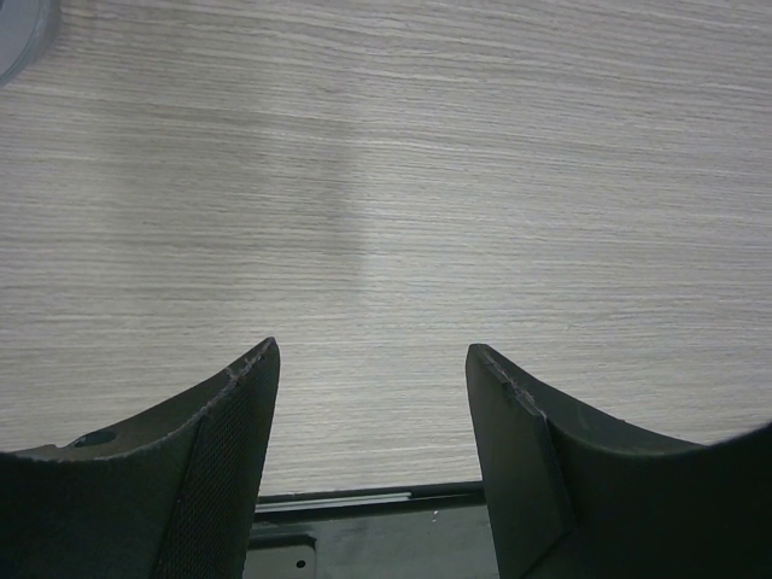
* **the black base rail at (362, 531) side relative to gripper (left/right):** left
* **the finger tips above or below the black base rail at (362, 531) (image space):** above
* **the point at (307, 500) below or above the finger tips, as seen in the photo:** below
